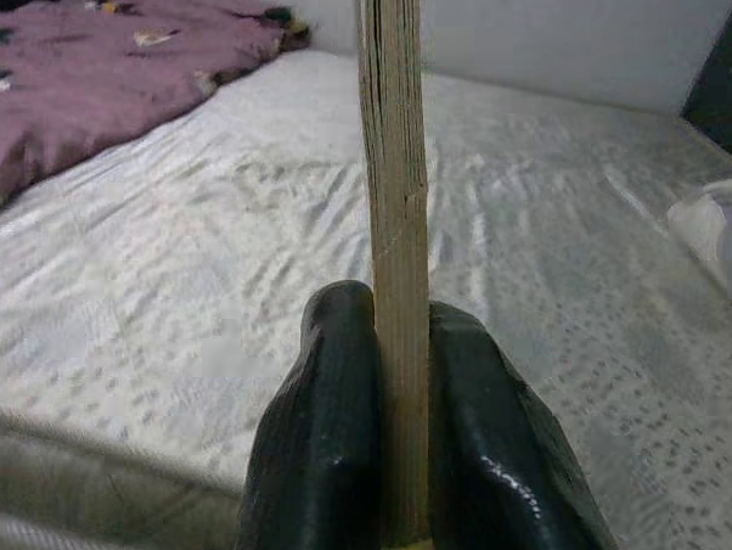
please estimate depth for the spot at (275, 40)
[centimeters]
129.1 cm

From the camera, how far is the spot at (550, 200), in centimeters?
77.4 cm

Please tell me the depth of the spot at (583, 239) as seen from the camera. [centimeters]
67.9 cm

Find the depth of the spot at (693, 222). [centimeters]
69.0 cm

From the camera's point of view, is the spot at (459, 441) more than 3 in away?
nope

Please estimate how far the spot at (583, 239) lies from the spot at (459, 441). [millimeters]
684 mm

